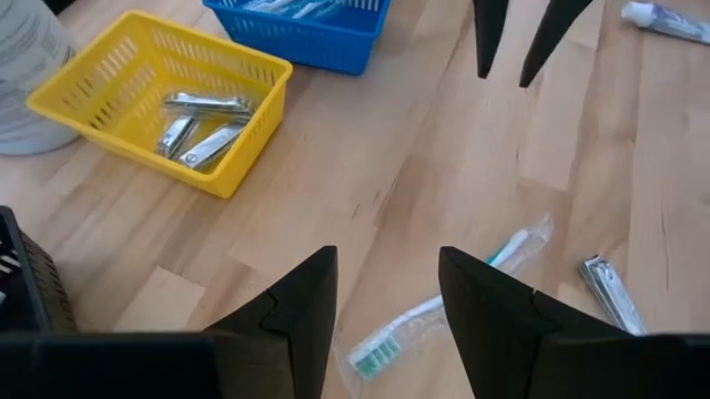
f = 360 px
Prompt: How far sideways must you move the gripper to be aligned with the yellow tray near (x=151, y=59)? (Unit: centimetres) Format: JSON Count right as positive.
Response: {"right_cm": -19.3}

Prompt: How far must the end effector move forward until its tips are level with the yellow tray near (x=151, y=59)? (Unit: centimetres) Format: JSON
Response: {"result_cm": 24.1}

